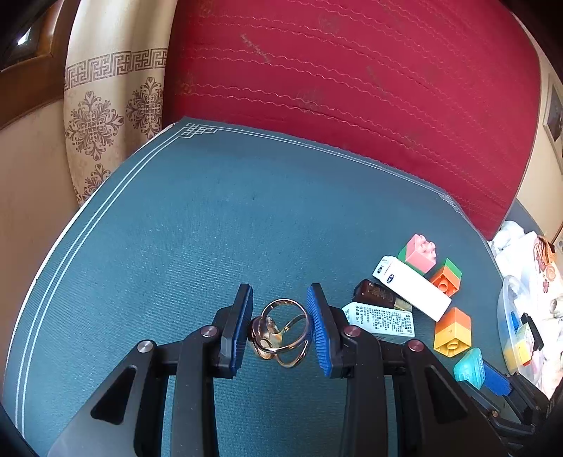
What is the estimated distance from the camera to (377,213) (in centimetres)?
29.9

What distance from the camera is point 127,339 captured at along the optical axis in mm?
112

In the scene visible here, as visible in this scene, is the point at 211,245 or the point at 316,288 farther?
the point at 211,245

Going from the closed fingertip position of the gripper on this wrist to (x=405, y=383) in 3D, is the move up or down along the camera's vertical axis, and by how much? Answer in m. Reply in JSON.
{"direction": "down", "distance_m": 0.018}

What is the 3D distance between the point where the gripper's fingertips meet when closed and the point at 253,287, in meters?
0.045

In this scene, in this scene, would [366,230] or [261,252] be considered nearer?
[261,252]

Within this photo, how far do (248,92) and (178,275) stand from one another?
46.2 centimetres

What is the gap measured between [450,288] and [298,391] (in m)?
0.205

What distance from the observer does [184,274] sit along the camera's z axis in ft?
0.537

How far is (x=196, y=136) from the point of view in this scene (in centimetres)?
36.0

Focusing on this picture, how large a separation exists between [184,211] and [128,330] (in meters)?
0.135

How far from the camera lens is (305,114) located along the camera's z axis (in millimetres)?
471

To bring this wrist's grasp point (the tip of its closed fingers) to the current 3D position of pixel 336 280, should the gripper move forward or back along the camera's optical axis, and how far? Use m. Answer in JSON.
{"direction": "forward", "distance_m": 0.064}

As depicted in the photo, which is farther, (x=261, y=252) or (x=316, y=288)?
(x=261, y=252)

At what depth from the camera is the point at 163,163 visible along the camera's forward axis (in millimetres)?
271

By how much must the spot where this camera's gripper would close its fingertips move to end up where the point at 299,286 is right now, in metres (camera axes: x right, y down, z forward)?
(0.018, 0.009, 0.050)

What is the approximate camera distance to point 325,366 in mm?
69

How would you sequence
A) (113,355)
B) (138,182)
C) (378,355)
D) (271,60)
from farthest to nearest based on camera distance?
(271,60) → (138,182) → (113,355) → (378,355)

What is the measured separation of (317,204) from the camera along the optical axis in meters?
0.276

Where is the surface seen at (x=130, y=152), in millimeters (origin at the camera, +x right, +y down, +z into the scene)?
(-324, -181, 371)

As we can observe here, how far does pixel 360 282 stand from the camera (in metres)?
0.182

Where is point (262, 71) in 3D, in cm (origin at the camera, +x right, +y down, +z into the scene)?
(-3.7, -38.6, 40.3)

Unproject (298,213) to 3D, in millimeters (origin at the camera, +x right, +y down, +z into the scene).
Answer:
(24, -25, 253)

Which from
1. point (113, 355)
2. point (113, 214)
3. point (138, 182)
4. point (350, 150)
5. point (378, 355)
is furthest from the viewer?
point (350, 150)

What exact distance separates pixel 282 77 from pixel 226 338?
1.757ft

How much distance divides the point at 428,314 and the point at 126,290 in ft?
0.844

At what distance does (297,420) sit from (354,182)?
35.2cm
